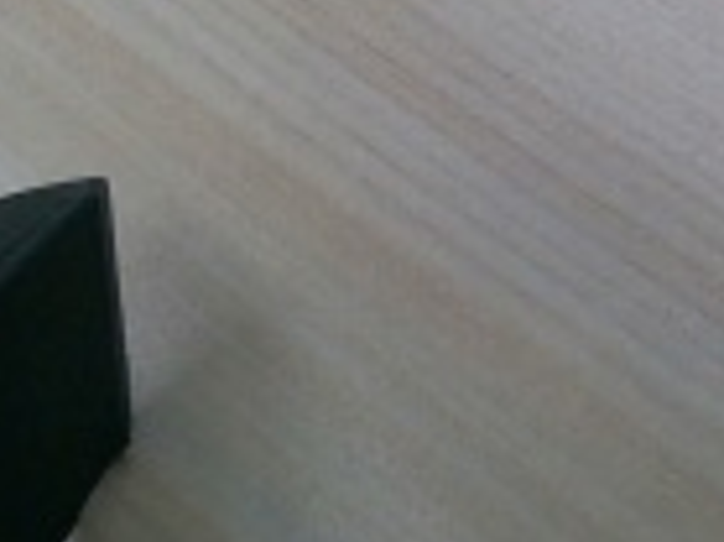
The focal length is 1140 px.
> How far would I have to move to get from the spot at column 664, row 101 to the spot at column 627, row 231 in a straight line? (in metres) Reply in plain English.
The distance from the spot at column 664, row 101 to the spot at column 627, row 231 is 0.014 m.
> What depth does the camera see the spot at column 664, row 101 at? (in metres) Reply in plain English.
The camera sees the spot at column 664, row 101 at a depth of 0.107 m.
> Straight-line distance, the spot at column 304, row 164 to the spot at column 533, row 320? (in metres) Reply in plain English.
The spot at column 304, row 164 and the spot at column 533, row 320 sit about 0.027 m from each other.
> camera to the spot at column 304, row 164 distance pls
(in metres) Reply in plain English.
From where the picture was taken, the spot at column 304, row 164 is about 0.110 m away.
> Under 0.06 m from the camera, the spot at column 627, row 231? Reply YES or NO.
NO
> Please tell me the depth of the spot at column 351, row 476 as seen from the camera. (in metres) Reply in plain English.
From the lens, the spot at column 351, row 476 is about 0.099 m away.
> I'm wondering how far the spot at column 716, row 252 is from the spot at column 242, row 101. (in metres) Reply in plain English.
distance from the spot at column 242, row 101 to the spot at column 716, row 252 is roughly 0.048 m
